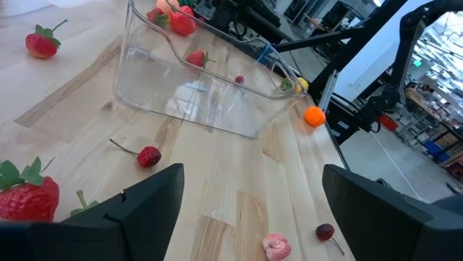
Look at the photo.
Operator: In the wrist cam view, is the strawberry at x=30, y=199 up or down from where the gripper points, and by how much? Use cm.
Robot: In the eye-in-hand camera, the up/down gap between the gripper's aim and the strawberry at x=30, y=199 is 2.7cm down.
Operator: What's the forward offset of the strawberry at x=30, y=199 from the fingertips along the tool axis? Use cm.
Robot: Along where the gripper points, the separation between its tips and the strawberry at x=30, y=199 is 1.6cm.
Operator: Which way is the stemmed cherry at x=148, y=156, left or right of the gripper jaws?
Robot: The stemmed cherry at x=148, y=156 lies to the gripper's left.
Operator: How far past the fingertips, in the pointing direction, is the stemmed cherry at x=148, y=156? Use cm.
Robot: The approach-axis offset between the TCP and the stemmed cherry at x=148, y=156 is 7.8cm.
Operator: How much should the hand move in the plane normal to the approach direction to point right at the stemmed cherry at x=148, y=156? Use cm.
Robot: The in-plane displacement from the gripper axis to the stemmed cherry at x=148, y=156 amounts to 8.1cm left and 3.0cm down.
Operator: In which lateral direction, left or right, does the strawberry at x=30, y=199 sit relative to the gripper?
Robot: Relative to the end effector, the strawberry at x=30, y=199 falls on the left.
